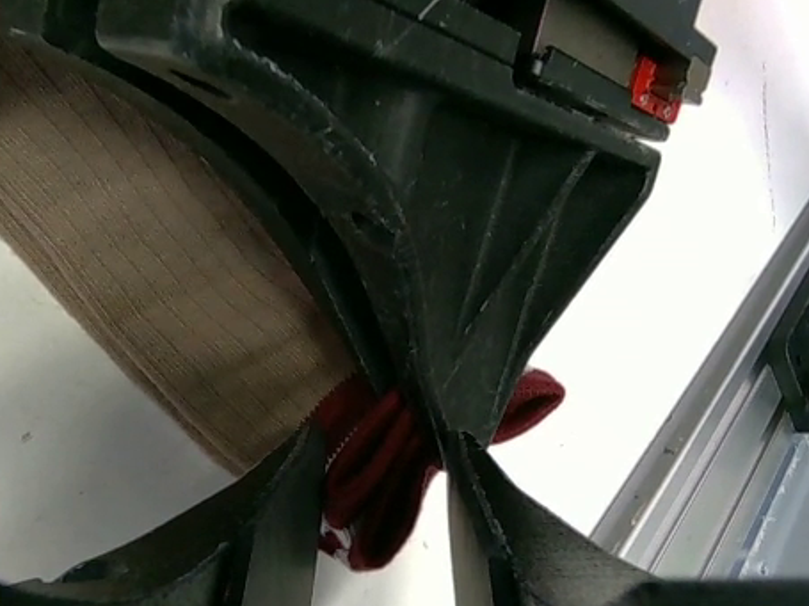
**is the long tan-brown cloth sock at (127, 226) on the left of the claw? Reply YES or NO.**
YES

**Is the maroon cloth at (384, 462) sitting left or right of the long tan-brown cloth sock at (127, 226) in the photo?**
Right

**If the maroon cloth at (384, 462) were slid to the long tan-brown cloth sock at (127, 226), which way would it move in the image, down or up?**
Up

